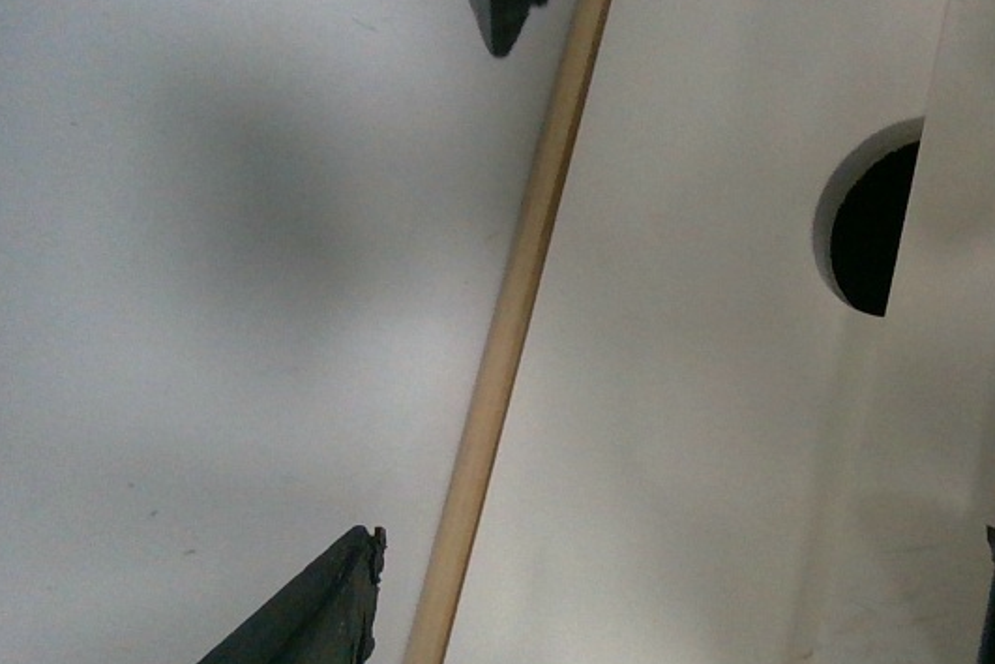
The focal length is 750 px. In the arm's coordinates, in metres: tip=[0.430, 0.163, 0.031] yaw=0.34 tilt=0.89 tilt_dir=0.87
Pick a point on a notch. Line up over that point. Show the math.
Notch: pixel (872, 227)
Going straight down, the gripper lands at: (274, 411)
Gap right in the image ≈ 0.072 m
Gap up in the image ≈ 0.045 m
Image right, in the arm's axes = (cos(yaw), sin(yaw)) = (cos(0.34), sin(0.34)) = (0.943, 0.333)
Image up, in the arm's axes = (-sin(yaw), cos(yaw)) = (-0.333, 0.943)
Move = gap right * image right + gap up * image up = 0.072 * (0.943, 0.333) + 0.045 * (-0.333, 0.943) = (0.053, 0.066) m
Target = tip + move = (0.430, 0.163) + (0.053, 0.066) = (0.483, 0.229) m
Length of the move = sqrt(0.053^2 + 0.066^2) = 0.085 m
Lined up to begin with (within 0.02 m)? 0.085 >= 0.02, so no
